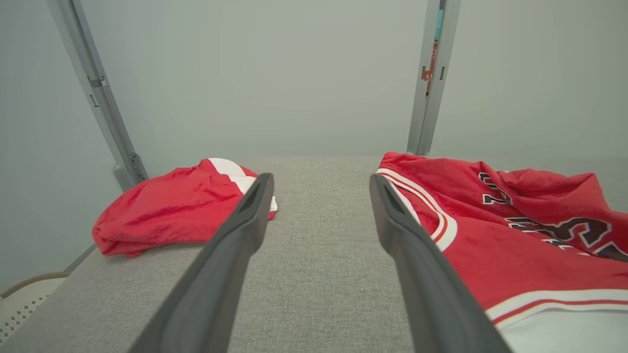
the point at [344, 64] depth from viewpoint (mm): 669
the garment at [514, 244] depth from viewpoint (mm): 228
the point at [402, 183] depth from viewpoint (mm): 344
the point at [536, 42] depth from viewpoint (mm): 600
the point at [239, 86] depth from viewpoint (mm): 720
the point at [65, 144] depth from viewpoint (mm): 589
